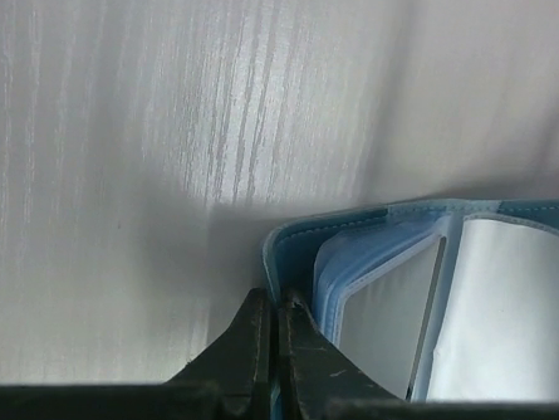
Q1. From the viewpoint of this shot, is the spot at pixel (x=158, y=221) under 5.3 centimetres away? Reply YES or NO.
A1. NO

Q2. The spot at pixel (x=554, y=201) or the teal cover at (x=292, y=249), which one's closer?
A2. teal cover at (x=292, y=249)

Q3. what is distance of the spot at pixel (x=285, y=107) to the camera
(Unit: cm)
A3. 13.1

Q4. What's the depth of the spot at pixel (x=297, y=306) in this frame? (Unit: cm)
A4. 12.4

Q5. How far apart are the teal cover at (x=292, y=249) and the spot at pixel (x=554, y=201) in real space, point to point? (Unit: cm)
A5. 10.3

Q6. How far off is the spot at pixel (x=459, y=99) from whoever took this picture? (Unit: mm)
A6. 156

